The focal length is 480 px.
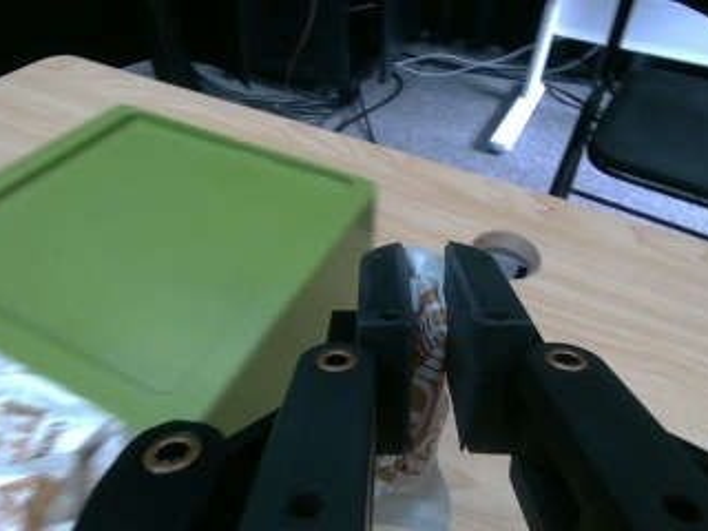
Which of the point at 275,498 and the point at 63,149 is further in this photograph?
the point at 63,149

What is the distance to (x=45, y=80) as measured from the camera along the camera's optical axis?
0.523m

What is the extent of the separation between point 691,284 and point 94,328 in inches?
14.21

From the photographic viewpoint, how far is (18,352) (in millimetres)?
138

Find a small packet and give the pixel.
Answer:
[423, 366]

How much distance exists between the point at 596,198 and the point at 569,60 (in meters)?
0.822

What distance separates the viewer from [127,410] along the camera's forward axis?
0.126m

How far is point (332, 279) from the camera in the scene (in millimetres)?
182

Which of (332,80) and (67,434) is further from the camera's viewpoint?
(332,80)

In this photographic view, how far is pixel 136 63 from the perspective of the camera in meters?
1.418

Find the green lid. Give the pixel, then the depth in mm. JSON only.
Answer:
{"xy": [129, 266], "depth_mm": 166}

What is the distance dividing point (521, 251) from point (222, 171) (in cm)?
23.9

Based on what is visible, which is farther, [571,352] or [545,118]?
[545,118]

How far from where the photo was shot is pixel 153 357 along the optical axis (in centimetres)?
14.0

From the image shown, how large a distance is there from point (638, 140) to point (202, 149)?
773 mm

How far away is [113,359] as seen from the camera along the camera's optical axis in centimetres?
13.9

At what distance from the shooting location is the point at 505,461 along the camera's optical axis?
0.242m

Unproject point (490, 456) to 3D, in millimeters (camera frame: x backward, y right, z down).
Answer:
(-244, 70, 98)

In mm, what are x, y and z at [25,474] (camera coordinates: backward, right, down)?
(-151, -101, 64)
